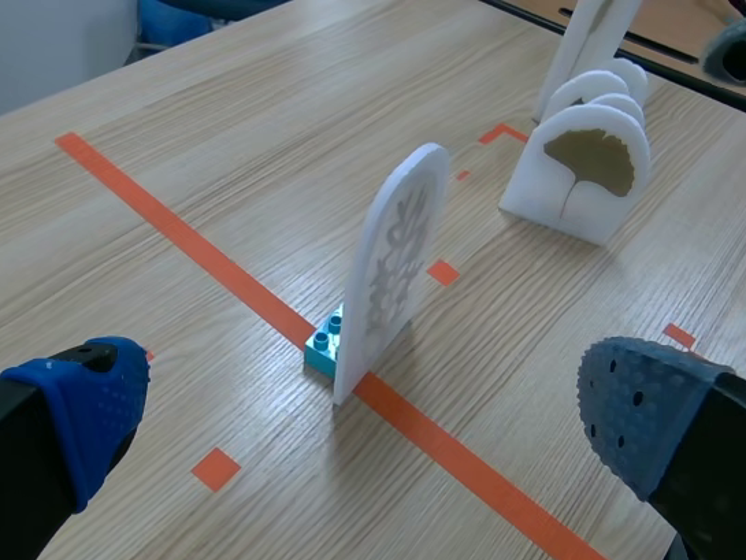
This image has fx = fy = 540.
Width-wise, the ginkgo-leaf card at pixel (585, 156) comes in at 0.090 metres.
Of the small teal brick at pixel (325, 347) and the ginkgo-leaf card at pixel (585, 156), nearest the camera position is the small teal brick.
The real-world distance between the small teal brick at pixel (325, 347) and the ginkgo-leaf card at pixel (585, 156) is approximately 0.241 metres.
